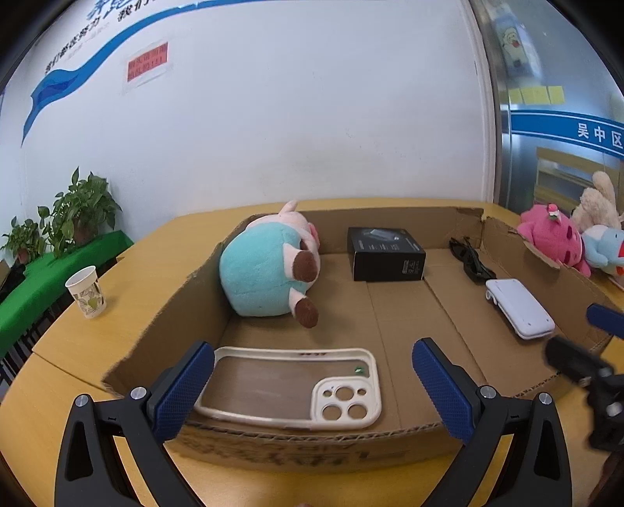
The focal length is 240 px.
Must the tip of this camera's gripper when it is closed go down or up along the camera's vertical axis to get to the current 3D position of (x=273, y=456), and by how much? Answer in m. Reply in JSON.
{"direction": "down", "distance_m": 0.069}

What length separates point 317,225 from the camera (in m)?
0.374

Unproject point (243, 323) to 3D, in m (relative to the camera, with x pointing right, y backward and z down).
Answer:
(-0.076, -0.255, 0.060)

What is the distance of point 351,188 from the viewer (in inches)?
31.87

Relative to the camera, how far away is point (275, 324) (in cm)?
25.2

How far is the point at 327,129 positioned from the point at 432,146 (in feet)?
1.304

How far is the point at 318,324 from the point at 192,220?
0.693 meters

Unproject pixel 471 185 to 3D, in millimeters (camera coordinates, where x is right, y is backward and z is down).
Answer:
(654, -780, -349)

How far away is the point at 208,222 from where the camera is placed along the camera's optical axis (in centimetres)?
68.6

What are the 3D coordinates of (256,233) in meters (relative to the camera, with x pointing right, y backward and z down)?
(-0.056, -0.234, -0.037)

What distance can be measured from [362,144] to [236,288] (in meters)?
0.720

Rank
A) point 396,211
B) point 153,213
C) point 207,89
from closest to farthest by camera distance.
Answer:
point 396,211 < point 207,89 < point 153,213

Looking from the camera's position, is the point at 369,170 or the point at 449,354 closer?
the point at 449,354

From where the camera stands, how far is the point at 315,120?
695 mm

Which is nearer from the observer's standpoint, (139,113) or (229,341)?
(229,341)

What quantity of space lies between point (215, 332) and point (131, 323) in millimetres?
164

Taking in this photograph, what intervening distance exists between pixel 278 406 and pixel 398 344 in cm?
12.5

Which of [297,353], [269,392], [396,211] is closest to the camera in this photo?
[269,392]

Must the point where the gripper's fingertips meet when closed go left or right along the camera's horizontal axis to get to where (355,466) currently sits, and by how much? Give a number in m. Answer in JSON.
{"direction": "right", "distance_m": 0.027}

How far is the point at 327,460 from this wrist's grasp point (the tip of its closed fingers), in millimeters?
78

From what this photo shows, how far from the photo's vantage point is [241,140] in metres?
0.722

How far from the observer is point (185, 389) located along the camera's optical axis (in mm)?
76

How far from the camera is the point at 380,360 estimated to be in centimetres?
19.8

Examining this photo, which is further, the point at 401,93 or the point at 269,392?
the point at 401,93

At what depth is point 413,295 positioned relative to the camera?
0.281 metres

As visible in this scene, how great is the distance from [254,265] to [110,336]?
9.85 inches

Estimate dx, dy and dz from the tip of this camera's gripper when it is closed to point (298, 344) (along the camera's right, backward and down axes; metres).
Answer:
(-0.012, -0.094, 0.038)
